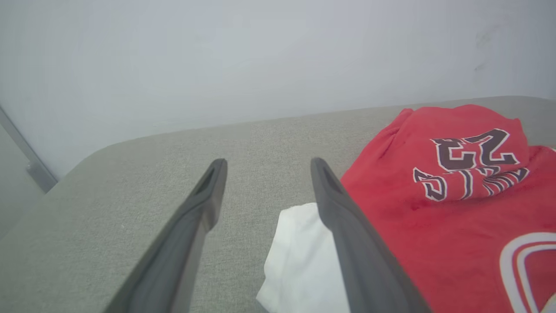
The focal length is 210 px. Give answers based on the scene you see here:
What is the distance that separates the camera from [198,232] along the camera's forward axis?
0.234 feet

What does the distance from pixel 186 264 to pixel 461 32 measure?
857 mm

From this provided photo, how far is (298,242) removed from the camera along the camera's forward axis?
8.20 inches

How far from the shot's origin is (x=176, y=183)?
0.973 ft

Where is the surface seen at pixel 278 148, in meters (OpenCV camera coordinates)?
(0.002, -0.002, 0.347)

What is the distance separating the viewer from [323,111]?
2.206 ft

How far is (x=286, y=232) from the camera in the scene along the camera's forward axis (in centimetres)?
21.7

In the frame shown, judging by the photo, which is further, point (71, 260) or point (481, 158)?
point (481, 158)

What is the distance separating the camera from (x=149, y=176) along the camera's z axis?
320mm

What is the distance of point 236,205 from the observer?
0.25 m

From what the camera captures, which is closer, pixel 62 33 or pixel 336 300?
pixel 336 300

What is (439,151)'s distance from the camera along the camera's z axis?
10.44 inches

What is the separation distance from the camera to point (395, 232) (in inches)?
8.09

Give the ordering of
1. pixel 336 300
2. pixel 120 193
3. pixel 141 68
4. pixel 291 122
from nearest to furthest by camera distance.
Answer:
pixel 336 300 → pixel 120 193 → pixel 291 122 → pixel 141 68

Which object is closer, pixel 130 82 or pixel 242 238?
pixel 242 238

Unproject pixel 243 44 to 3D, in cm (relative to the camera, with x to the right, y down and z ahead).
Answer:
(-8.7, -27.2, 54.8)

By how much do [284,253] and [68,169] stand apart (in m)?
0.86

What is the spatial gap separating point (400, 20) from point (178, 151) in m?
0.64

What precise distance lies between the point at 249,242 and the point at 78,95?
0.68 meters

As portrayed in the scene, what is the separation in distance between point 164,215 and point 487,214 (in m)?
0.35

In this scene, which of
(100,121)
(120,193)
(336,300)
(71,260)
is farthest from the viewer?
(100,121)

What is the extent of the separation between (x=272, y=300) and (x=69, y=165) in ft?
2.81

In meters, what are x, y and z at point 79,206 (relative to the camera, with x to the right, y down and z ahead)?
(-0.273, 0.078, 0.283)
